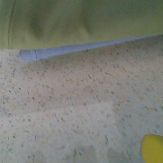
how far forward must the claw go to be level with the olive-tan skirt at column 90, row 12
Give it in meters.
0.093 meters

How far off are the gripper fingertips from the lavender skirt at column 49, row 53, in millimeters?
98 millimeters

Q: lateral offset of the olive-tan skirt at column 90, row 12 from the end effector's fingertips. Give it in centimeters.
right 2.8 centimeters

